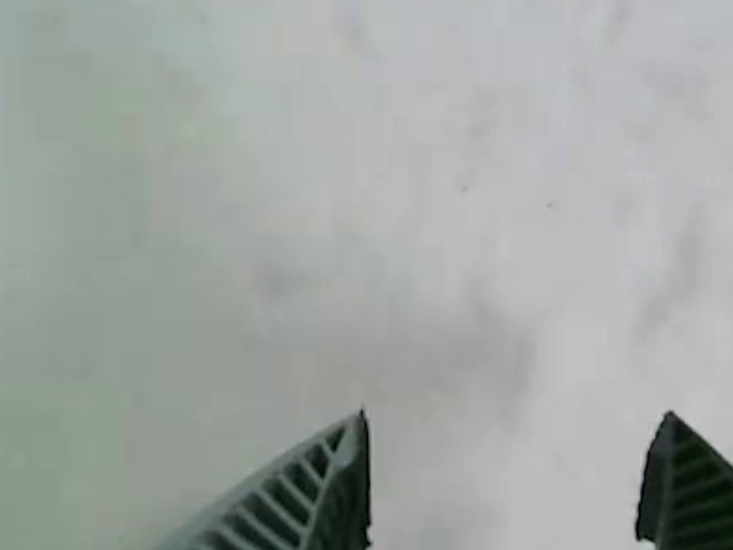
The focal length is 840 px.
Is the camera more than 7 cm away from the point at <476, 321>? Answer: yes
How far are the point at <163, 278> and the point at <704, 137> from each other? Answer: Just about 10.3 cm.
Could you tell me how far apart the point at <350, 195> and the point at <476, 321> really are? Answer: Close to 3.3 cm.
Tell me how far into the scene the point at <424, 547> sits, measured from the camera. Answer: About 14.8 cm.
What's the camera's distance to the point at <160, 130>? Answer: The point at <160, 130> sits about 16.6 cm away.
